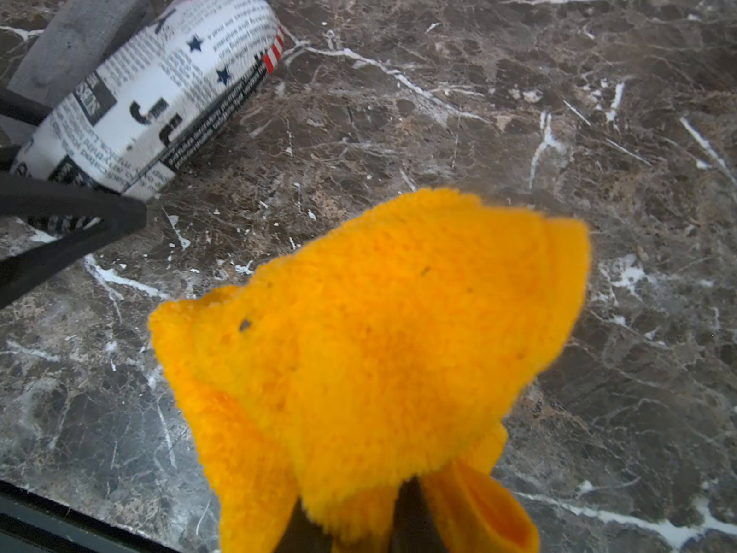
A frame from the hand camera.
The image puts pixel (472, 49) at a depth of 285 mm.
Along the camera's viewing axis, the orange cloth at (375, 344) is 64 mm out.
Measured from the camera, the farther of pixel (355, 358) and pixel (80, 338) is pixel (80, 338).
